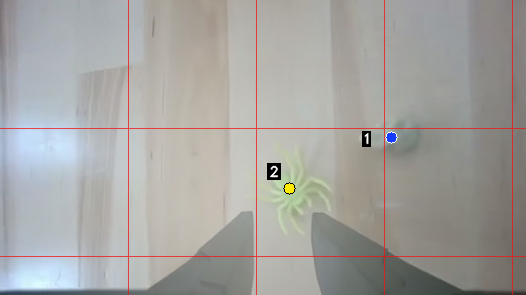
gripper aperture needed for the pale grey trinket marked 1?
My estimate is 0.5 in.
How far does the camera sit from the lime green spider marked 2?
Approximately 4.8 in.
